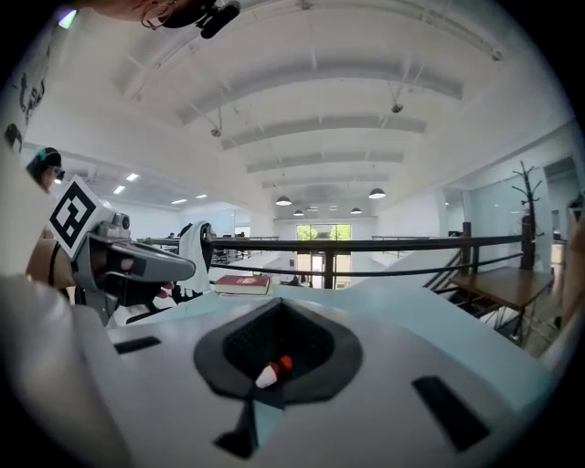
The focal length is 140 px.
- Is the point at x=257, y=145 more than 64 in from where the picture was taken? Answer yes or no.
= yes
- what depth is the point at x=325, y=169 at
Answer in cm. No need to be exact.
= 442
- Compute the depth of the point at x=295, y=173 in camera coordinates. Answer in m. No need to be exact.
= 4.71
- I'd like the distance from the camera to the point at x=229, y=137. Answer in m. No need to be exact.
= 3.02
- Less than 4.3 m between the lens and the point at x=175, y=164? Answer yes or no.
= yes
